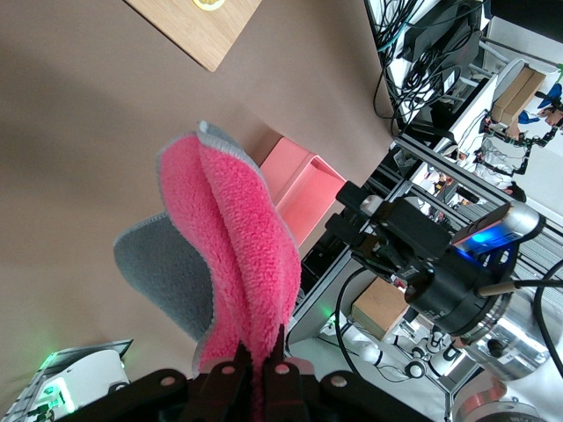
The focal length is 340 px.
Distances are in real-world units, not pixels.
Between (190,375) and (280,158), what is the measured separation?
2.936 ft

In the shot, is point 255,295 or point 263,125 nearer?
point 255,295

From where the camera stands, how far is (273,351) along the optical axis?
0.133 metres

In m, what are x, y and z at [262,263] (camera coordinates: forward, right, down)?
(0.141, -0.009, 0.020)

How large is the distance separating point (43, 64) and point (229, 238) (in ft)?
1.224

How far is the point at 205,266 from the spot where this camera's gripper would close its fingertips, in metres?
0.057

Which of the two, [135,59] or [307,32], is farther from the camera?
[307,32]

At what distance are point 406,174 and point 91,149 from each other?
1586mm

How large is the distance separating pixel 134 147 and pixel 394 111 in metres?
0.845

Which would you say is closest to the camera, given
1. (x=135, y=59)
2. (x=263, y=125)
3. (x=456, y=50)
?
(x=135, y=59)

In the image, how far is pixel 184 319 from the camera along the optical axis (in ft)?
0.622

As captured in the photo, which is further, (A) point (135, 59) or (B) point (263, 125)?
(B) point (263, 125)

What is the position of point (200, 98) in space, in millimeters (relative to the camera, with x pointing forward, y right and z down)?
(544, -135, -187)

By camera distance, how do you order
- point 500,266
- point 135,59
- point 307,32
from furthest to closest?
point 307,32, point 135,59, point 500,266

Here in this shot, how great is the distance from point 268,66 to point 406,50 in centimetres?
48.7

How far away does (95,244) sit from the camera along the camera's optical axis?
57.6cm

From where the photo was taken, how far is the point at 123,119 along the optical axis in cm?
47.4

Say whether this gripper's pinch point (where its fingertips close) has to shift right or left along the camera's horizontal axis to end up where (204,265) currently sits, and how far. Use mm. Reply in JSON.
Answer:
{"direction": "left", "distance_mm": 35}

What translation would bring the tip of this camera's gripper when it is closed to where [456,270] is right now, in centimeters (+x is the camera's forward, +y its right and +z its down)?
(17.6, 18.3, -0.6)

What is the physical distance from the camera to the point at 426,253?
0.325m

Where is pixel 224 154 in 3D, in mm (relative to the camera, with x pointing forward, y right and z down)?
(163, -28, -29)

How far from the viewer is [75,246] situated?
0.548m

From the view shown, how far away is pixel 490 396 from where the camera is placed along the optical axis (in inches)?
14.49

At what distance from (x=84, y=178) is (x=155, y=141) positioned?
0.116 m

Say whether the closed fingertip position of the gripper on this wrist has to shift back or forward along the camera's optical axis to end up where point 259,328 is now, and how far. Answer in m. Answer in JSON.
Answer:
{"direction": "back", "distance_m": 0.034}

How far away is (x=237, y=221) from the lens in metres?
0.148

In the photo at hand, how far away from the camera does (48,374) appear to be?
27.00 inches
